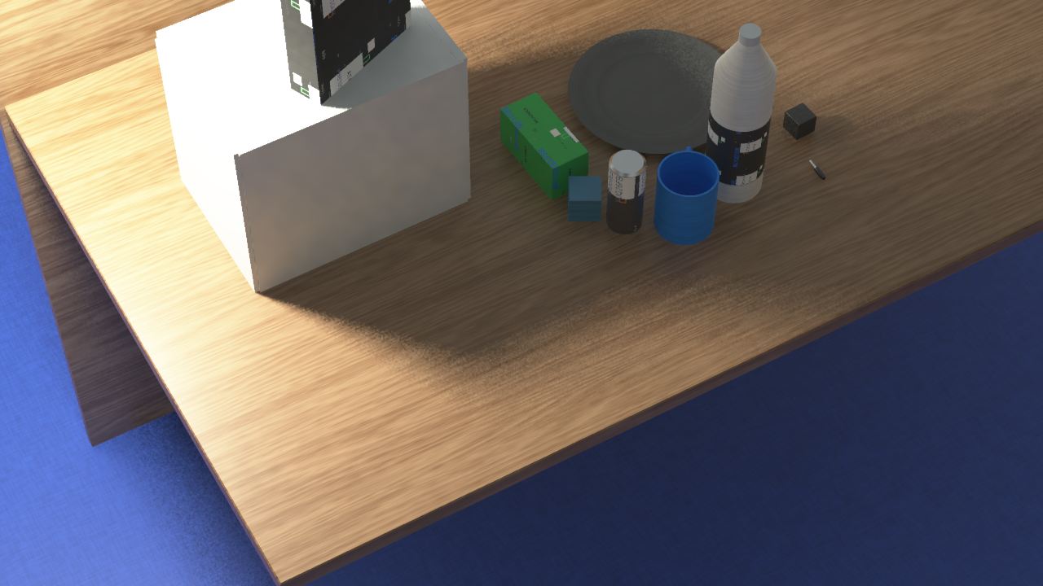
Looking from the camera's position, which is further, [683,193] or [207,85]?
[683,193]

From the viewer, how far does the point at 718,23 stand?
131.61 inches

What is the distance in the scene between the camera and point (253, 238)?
9.551 ft

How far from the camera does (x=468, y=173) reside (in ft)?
10.07

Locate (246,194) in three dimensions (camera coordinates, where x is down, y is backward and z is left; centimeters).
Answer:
(-13.3, -283.8, 37.0)

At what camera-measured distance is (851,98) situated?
3.24m

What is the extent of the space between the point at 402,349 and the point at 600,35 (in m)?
0.68

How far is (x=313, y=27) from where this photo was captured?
8.912 feet

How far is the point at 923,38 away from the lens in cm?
332.2

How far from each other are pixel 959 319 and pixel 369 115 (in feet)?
5.55

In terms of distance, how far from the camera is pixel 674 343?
2949 mm

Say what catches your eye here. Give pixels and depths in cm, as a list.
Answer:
- cube (584, 198): 305.1 cm
- block (799, 121): 316.5 cm

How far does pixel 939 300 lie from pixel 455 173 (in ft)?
4.80

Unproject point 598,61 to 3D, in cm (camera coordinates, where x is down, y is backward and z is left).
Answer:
(-36.0, -327.4, -11.9)

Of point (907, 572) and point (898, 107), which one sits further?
point (907, 572)

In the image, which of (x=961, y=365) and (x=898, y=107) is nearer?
(x=898, y=107)

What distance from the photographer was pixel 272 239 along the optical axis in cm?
293.5

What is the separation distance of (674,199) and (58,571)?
1.46 metres
